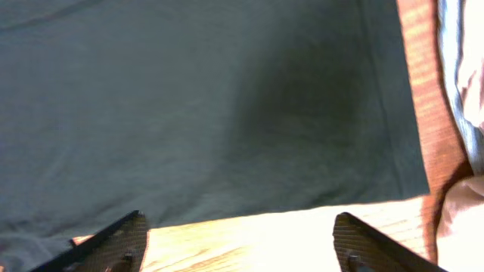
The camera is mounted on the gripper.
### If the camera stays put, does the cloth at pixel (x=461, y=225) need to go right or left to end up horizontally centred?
left

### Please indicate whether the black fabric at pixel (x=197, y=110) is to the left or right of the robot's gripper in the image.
left

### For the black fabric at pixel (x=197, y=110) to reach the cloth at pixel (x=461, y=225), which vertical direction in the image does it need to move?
down

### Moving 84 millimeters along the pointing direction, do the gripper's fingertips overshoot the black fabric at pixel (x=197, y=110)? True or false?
False

